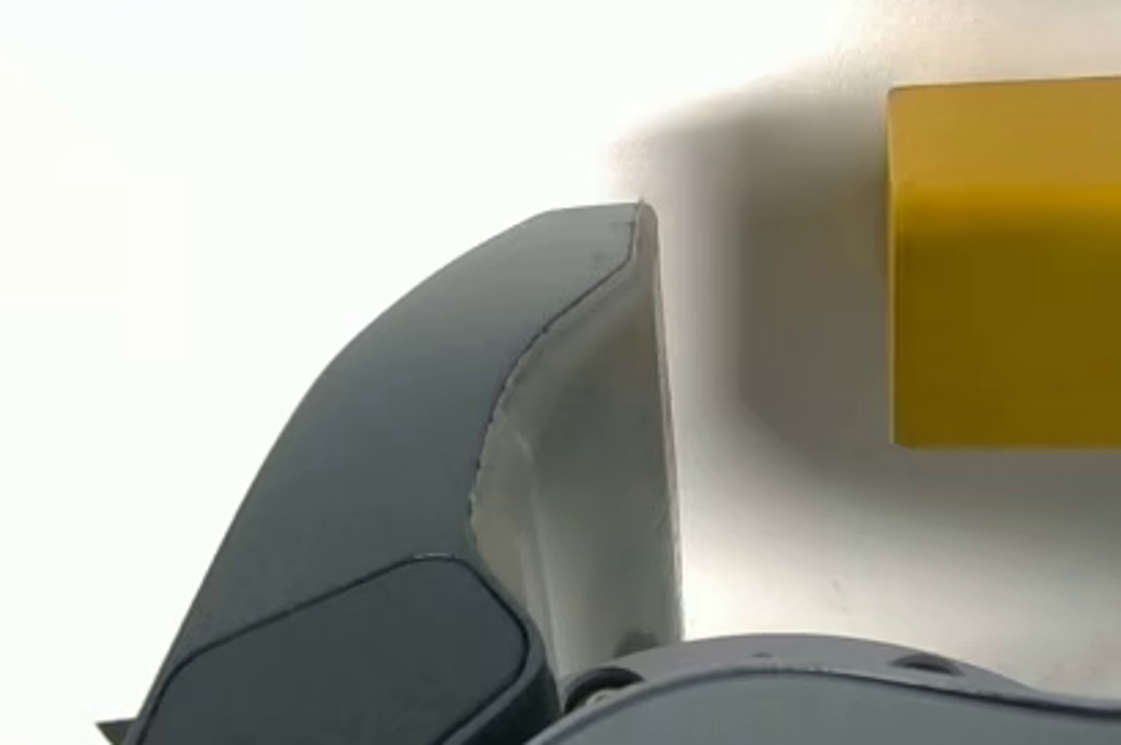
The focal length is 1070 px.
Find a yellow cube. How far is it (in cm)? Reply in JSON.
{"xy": [1056, 204], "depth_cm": 12.9}
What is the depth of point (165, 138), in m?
0.193
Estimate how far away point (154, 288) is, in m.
0.211
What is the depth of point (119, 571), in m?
0.258
